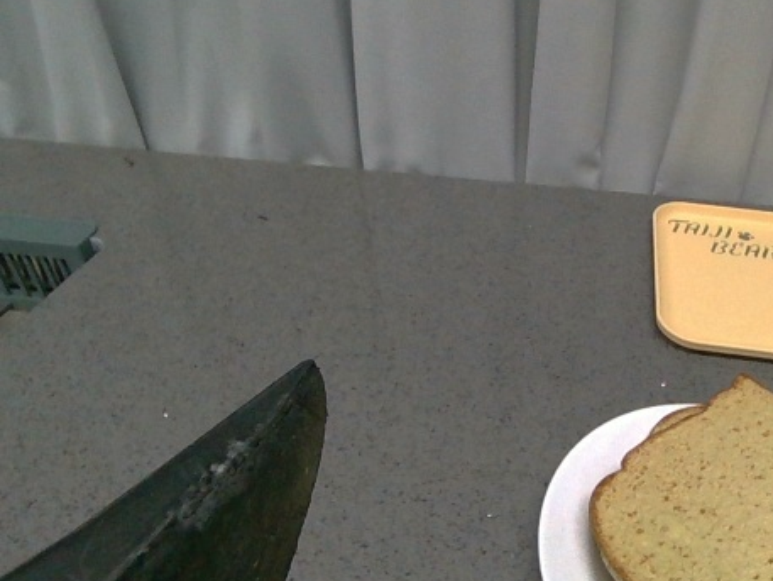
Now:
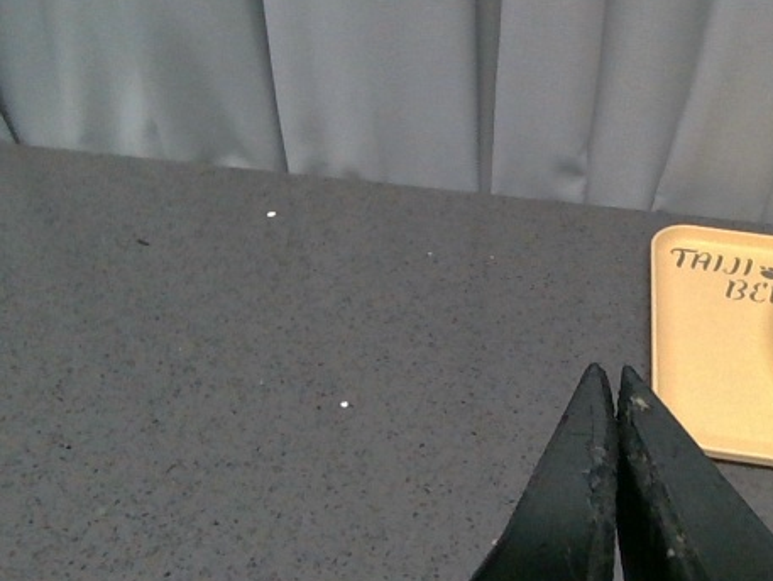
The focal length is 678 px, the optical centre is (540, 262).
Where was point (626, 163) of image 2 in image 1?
[632, 156]
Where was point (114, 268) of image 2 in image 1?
[244, 235]
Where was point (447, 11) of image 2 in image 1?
[494, 40]
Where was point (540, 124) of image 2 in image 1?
[564, 126]
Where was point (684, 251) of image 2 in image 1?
[678, 221]
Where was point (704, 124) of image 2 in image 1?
[691, 123]
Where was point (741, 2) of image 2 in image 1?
[716, 30]
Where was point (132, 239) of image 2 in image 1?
[253, 216]
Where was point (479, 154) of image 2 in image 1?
[516, 152]
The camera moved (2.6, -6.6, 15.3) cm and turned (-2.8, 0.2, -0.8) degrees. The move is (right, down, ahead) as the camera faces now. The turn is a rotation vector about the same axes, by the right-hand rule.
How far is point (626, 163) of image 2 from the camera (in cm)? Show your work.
Same point in image 1: (632, 156)
Lens distortion: small
With the camera's turn undone = (632, 156) rotated by (2.8, -0.2, 0.8) degrees = (632, 123)
Shift in y = 123 - 163 = -40 px
Pixels from centre = 123 - 262 = -139 px
Depth = (focal length * move down - pixels from centre * move ahead) / shift = (678 * (-6.6) - (-139) * 15.3) / (-40) = (-4474.8 - (-2126.7)) / (-40) = -2348.1 / (-40) = 58.7 cm
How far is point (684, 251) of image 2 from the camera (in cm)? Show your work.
Same point in image 1: (678, 221)
Lens distortion: small
With the camera's turn undone = (678, 221) rotated by (2.8, -0.2, 0.8) degrees = (677, 190)
Shift in y = 190 - 251 = -61 px
Pixels from centre = 190 - 262 = -72 px
Depth = (focal length * move down - pixels from centre * move ahead) / shift = (678 * (-6.6) - (-72) * 15.3) / (-61) = (-4474.8 - (-1101.6)) / (-61) = -3373.2 / (-61) = 55.3 cm
